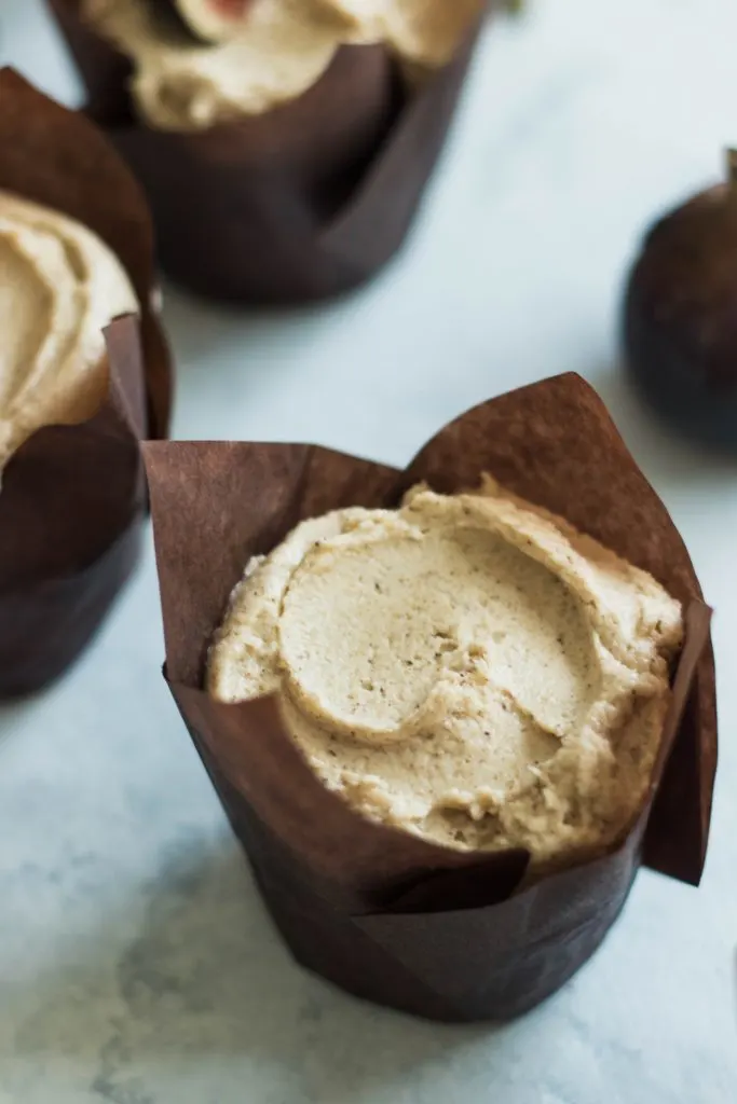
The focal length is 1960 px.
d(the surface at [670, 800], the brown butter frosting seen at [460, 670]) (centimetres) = 4
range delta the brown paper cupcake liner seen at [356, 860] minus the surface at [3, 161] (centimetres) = -8
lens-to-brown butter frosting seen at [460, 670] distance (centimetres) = 28
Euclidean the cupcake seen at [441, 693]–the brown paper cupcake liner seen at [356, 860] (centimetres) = 3
